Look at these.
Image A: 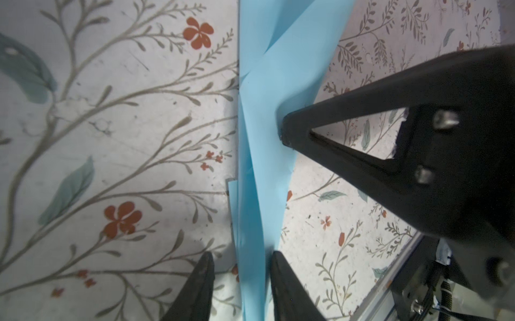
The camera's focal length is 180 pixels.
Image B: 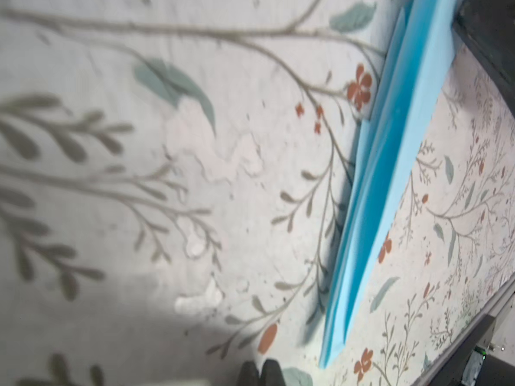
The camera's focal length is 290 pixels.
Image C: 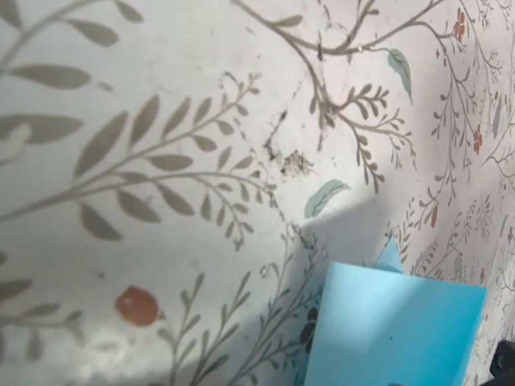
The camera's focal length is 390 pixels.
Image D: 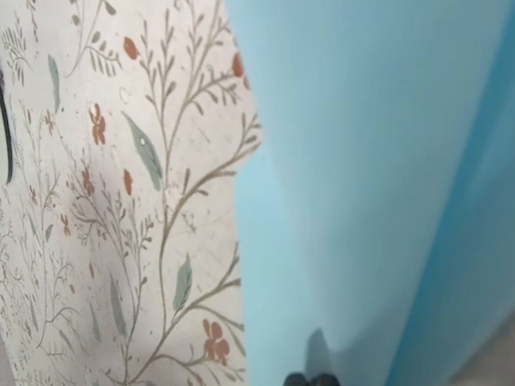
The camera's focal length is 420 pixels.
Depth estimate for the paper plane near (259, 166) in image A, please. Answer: That's 10.5 cm.
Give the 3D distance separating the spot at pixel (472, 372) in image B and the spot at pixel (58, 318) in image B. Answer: 36.3 cm or so.
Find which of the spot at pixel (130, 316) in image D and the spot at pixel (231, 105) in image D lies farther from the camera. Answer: Looks like the spot at pixel (130, 316) in image D.
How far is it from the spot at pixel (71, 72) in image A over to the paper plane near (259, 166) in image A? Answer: 9.0 cm
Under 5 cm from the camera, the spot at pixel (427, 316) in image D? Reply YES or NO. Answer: NO
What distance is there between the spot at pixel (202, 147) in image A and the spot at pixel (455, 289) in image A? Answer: Approximately 33.6 cm.
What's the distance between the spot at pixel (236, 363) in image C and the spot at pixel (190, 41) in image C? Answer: About 7.1 cm, straight-line.
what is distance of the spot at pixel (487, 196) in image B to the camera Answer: I'd estimate 26.5 cm.
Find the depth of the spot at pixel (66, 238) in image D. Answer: The spot at pixel (66, 238) in image D sits about 25.6 cm away.
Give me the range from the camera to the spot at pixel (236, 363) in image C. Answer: Roughly 9.9 cm.
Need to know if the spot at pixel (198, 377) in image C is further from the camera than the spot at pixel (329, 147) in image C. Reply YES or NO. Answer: NO
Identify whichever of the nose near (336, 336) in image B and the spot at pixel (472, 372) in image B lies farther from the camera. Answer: Looks like the spot at pixel (472, 372) in image B.
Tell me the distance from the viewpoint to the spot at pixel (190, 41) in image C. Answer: Somewhere near 8.0 cm.
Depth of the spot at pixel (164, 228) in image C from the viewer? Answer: Roughly 8.1 cm.
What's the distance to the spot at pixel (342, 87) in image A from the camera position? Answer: Maybe 13.3 cm.
